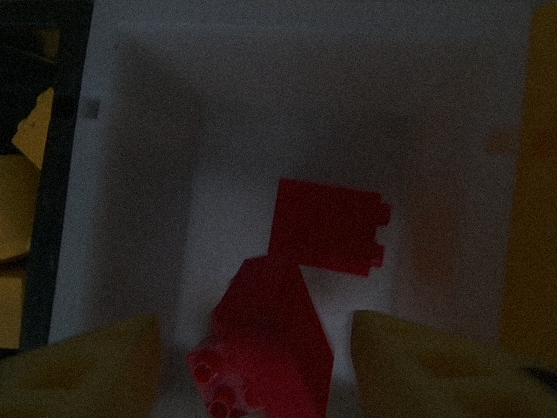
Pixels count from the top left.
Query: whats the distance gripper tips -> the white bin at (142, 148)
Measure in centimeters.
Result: 7.3
